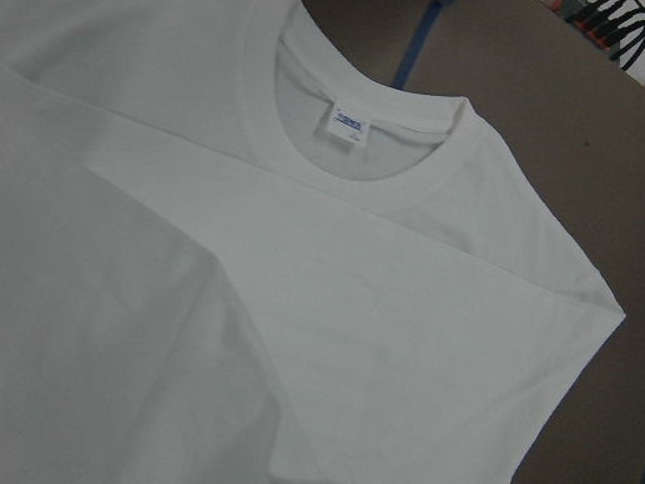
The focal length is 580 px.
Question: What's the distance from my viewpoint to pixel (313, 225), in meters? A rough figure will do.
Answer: 0.42 m

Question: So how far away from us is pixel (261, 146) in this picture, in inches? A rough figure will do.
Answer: 16 in

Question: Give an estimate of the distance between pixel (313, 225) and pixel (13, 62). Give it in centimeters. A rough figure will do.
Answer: 21 cm

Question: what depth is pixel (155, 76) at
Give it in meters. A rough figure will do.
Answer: 0.37 m

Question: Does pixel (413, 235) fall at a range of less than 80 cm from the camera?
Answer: Yes

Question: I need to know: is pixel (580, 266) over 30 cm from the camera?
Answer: Yes

